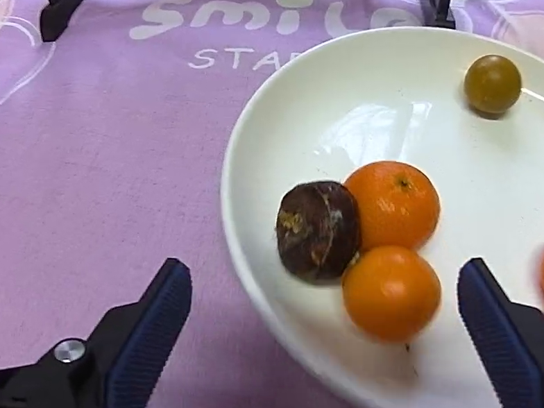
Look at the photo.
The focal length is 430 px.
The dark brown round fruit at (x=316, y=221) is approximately 3.4 centimeters in width.
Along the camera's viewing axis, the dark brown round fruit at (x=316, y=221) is 16.7 centimeters out.
